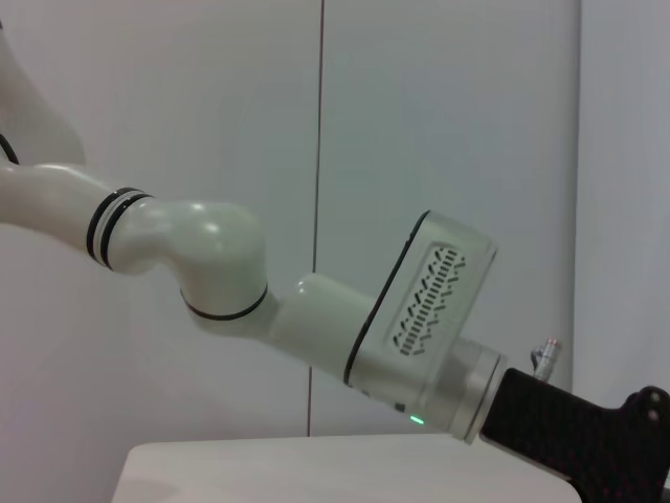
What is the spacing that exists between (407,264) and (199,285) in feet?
0.457

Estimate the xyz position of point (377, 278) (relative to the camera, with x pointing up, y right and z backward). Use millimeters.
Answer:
(-35, 49, -871)

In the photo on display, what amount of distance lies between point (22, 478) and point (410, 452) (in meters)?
0.480

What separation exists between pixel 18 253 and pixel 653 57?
80.5cm

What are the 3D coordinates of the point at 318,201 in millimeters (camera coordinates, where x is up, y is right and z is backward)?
(69, -31, -847)

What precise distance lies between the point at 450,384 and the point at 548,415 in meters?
0.064

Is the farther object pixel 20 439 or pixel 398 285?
pixel 20 439

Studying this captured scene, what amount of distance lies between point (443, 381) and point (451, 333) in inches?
1.27

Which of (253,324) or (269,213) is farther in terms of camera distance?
(269,213)

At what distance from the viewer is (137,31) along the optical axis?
0.790 metres

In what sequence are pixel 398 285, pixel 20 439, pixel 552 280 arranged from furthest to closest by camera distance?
pixel 552 280, pixel 20 439, pixel 398 285

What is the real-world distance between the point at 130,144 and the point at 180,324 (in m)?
0.236

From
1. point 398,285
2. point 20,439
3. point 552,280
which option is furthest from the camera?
point 552,280

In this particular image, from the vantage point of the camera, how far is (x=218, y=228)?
16.49 inches

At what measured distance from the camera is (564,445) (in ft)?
1.327

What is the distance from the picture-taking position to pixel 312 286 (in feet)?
1.439

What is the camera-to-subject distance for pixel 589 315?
2.921 ft

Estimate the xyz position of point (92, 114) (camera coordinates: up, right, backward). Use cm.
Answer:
(16.9, -30.6, -78.4)

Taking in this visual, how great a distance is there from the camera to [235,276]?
0.423 metres

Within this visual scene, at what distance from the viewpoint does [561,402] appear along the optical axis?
0.411 meters

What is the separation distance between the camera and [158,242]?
0.417 metres

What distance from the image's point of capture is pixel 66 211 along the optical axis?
423 mm
